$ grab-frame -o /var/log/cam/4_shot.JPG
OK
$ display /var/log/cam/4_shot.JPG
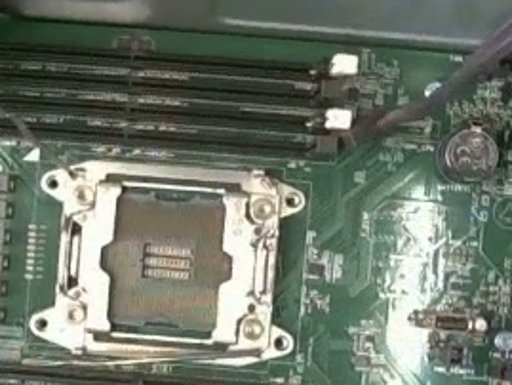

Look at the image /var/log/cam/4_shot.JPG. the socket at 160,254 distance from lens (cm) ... 29.0
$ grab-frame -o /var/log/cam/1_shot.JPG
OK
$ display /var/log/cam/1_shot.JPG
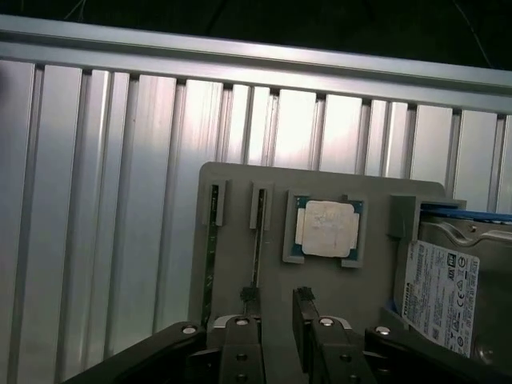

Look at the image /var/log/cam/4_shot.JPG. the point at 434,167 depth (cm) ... 31.3
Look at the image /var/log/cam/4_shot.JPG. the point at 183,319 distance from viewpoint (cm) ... 28.8
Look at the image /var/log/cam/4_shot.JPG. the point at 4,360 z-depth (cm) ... 27.6
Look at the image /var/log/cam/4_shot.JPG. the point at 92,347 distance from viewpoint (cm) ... 28.3
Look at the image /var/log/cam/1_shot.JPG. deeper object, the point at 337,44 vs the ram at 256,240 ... point at 337,44
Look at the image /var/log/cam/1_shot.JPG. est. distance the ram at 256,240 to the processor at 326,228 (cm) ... 5.5
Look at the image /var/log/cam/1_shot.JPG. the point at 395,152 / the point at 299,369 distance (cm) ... 20.0
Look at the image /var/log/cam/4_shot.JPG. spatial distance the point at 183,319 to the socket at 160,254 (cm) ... 2.7
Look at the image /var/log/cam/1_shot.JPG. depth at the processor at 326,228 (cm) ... 24.7
